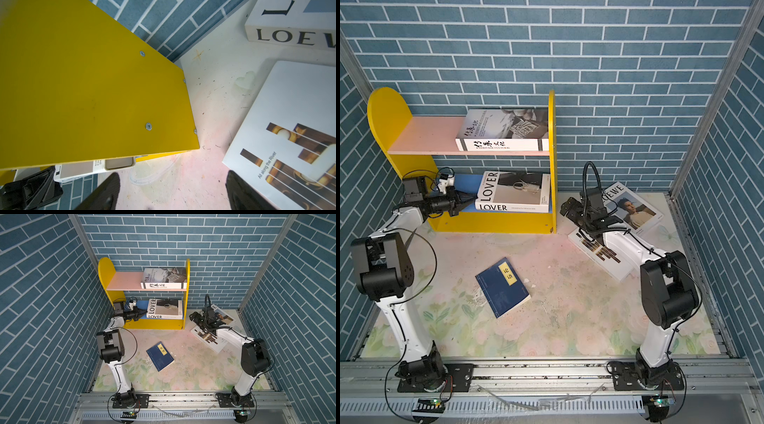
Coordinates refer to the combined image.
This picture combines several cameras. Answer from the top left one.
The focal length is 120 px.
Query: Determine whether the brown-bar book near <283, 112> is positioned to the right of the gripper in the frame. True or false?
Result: true
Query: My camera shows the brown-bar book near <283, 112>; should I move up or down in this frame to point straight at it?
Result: up
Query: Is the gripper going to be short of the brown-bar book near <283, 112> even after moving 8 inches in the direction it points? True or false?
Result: false
